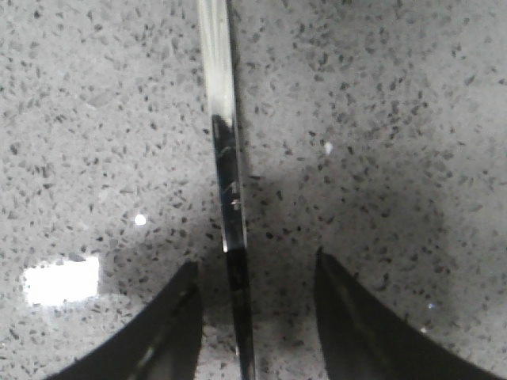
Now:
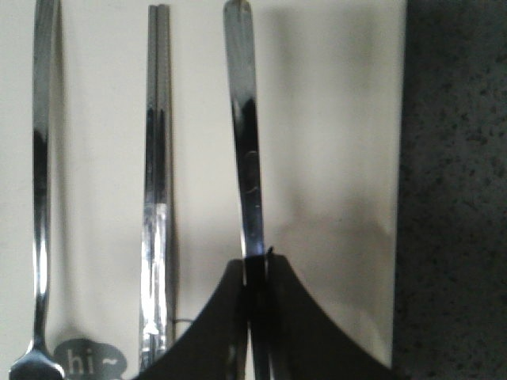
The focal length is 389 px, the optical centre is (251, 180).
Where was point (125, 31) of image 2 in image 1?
out of view
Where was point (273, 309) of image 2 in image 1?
on the gripper
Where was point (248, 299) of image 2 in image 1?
on the gripper
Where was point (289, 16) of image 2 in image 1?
out of view
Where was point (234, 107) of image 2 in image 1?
moved
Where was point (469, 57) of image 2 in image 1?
out of view
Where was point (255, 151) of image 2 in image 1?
moved
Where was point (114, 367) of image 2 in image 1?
out of view
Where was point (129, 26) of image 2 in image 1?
out of view
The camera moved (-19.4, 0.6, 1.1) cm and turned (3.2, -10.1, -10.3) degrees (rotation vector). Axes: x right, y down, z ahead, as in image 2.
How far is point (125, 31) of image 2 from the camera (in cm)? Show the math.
In image 1: out of view, so can't triangulate
Estimated depth ~ 15.4 cm
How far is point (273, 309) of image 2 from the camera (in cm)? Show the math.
In image 1: it moves with the camera, so can't triangulate
Estimated depth ~ 9.0 cm
